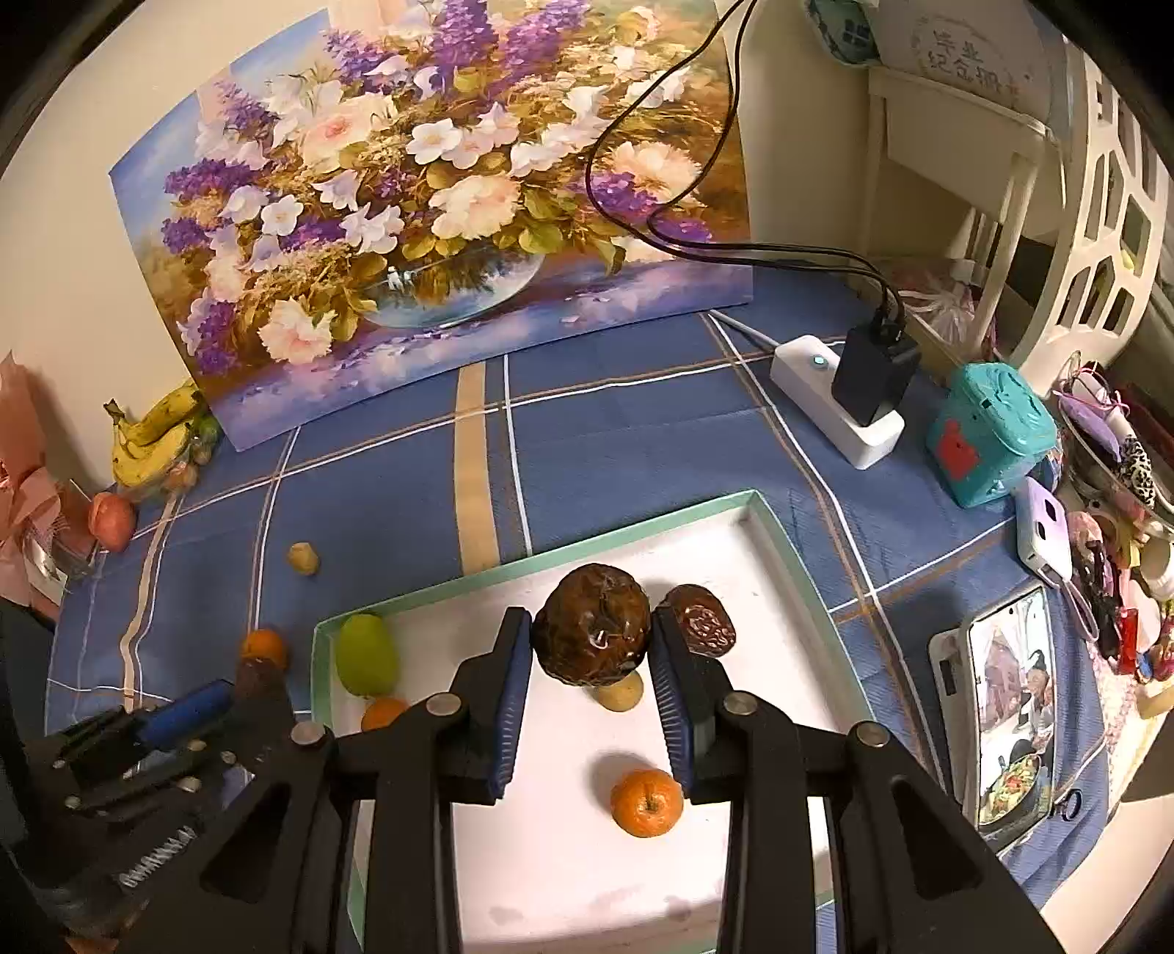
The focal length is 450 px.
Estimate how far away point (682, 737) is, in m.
0.071
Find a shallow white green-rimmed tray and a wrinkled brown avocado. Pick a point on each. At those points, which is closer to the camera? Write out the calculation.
Shallow white green-rimmed tray: pixel (548, 875), depth ≈ 17.3 cm
Wrinkled brown avocado: pixel (588, 634), depth ≈ 10.1 cm
Depths: 10.1 < 17.3
Answer: wrinkled brown avocado
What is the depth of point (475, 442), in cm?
33.5
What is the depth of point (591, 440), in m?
0.321
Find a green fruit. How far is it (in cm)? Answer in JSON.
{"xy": [365, 654], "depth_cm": 22.2}
